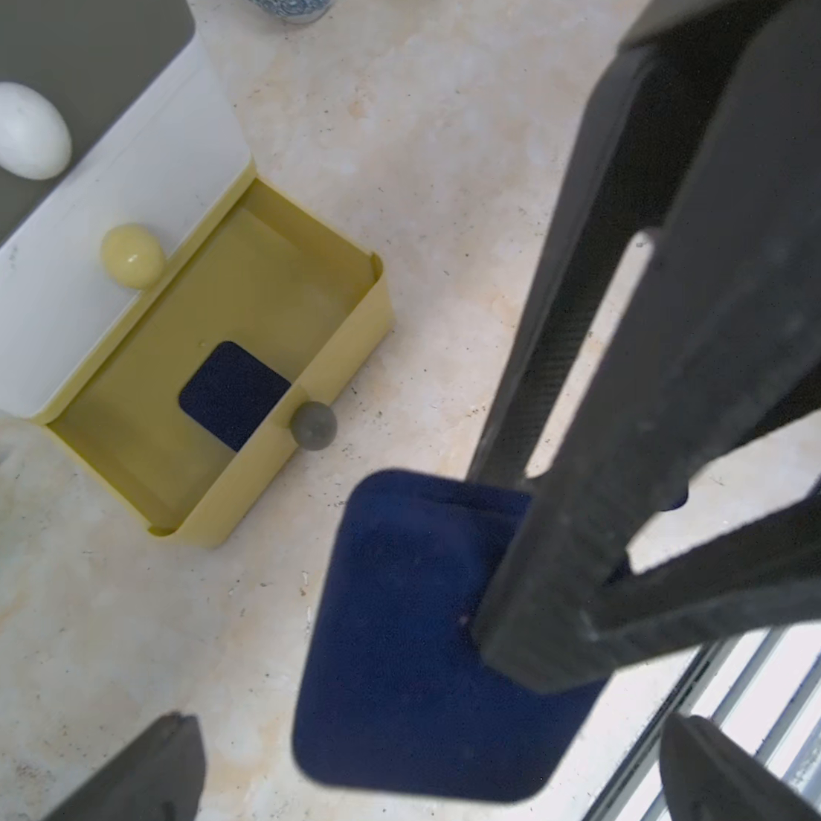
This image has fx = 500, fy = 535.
**Question:** How far to go forward till I'm level with the open yellow drawer near (272, 469)?
(A) 215 millimetres
(B) 136 millimetres
(C) 86 millimetres
(D) 54 millimetres
**Answer:** A

**Question:** Does reaching the open yellow drawer near (272, 469) mean moving the hand left or right?
(A) left
(B) right
**Answer:** A

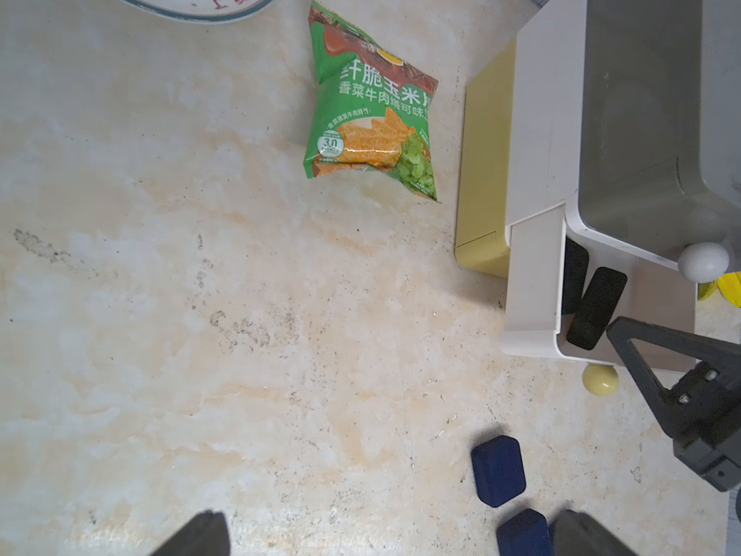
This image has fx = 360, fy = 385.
**Question:** How far to go forward till I'm level with the yellow drawer near (483, 203)?
(A) 292 millimetres
(B) 531 millimetres
**Answer:** A

**Question:** Does reaching the yellow drawer near (483, 203) mean moving the hand left or right?
(A) right
(B) left
**Answer:** A

